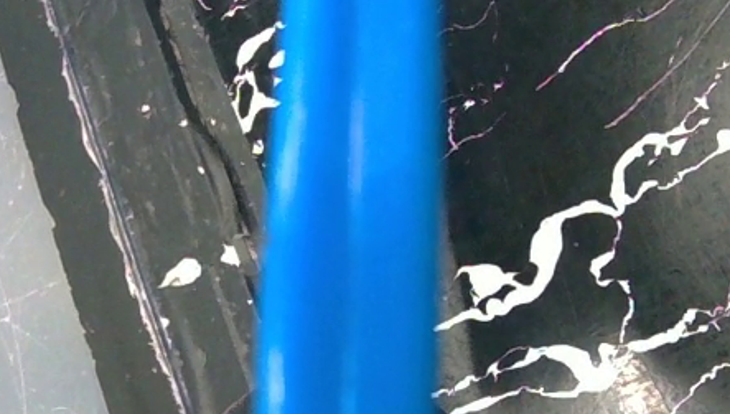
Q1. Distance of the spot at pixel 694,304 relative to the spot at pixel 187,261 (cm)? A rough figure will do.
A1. Approx. 24 centimetres.

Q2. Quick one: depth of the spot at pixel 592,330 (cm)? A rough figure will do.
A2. Approx. 26 centimetres.

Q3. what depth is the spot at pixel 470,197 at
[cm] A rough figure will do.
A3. Approx. 28 centimetres.

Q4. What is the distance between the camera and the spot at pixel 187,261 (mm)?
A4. Approx. 362 millimetres.

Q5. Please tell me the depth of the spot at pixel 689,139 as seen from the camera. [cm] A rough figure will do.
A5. Approx. 24 centimetres.

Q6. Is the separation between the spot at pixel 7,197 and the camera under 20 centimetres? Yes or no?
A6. No.

